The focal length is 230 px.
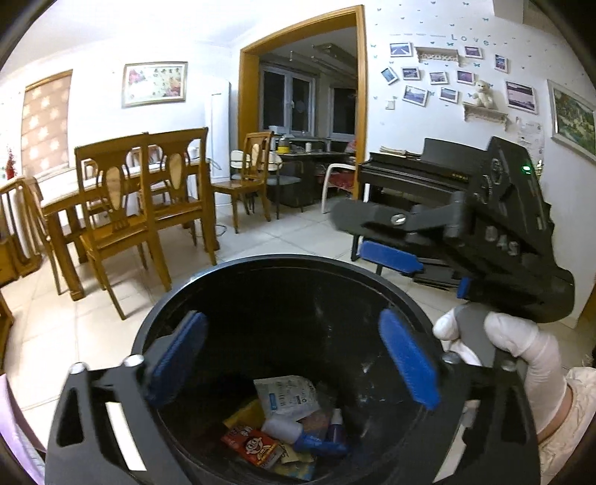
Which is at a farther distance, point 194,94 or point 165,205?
point 194,94

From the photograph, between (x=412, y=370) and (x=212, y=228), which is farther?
(x=212, y=228)

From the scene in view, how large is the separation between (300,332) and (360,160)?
2131 mm

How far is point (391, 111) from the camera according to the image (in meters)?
1.65

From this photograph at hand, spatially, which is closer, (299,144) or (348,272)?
(348,272)

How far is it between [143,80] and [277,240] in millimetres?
3006

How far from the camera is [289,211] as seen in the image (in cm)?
317.1

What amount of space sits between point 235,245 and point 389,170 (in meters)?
1.52

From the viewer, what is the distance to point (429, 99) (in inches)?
51.13

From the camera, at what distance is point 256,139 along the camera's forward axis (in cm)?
250.1

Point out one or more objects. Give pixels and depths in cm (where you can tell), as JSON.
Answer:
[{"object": "small white bottle", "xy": [282, 429]}, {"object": "round black bin", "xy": [224, 295], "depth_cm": 30.1}, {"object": "white printed packet", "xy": [286, 397]}, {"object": "yellow wrapper", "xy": [244, 415]}, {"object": "red snack wrapper", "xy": [251, 446]}]

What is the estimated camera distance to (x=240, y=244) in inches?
86.62

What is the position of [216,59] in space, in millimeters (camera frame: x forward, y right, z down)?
(2636, -1221, -3111)

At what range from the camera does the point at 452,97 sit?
3.714 ft

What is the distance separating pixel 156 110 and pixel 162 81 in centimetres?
48.2

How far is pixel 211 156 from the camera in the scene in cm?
310.6

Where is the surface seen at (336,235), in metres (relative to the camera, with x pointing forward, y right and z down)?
(2.495, 0.496, -0.168)

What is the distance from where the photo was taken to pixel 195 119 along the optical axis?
2.93 meters
